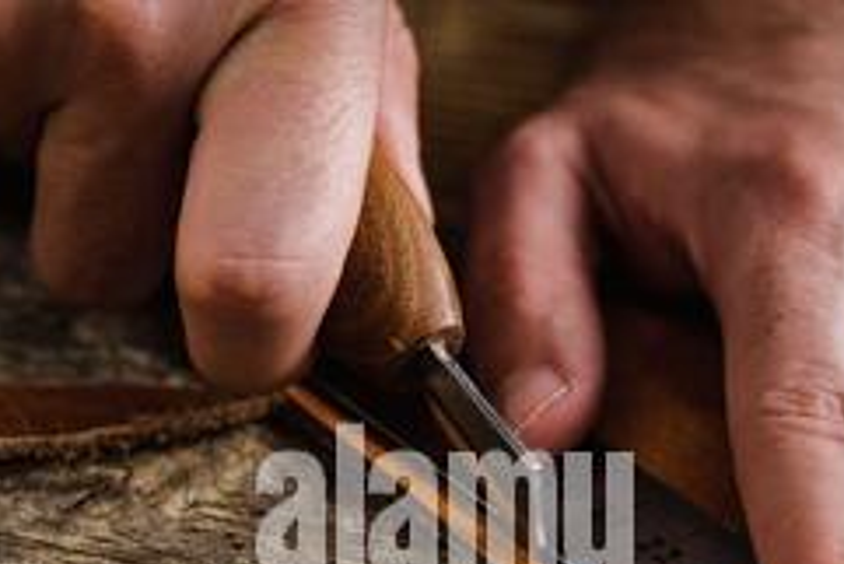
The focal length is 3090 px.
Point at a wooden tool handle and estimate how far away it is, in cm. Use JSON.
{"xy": [390, 285], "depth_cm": 42.9}
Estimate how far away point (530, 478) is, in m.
0.440
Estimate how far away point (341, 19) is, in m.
0.427
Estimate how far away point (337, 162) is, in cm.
41.1
